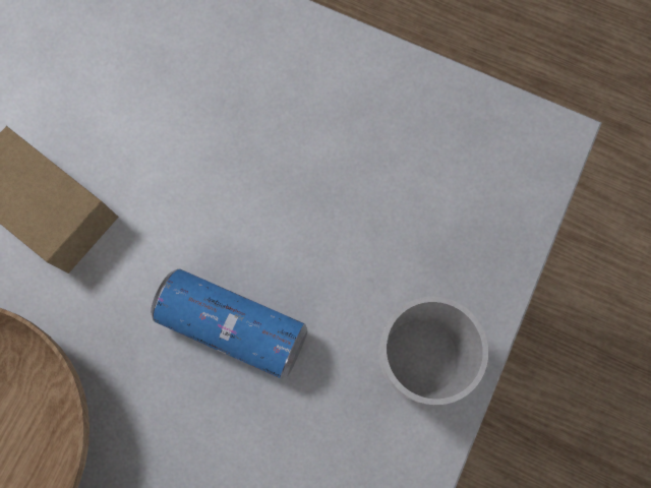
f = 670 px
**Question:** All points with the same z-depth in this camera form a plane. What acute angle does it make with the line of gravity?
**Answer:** about 77 degrees

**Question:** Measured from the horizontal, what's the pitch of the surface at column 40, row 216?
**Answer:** about 0 degrees

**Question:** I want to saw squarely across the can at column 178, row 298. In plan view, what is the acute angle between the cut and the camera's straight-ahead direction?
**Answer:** about 24 degrees

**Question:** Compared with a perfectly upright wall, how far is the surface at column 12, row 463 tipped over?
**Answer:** about 90 degrees

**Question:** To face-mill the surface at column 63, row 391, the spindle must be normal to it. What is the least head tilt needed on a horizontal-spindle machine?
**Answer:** about 56 degrees

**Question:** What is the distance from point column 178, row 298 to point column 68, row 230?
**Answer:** about 118 millimeters

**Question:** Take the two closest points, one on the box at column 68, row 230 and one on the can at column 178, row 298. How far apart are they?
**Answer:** about 86 millimeters

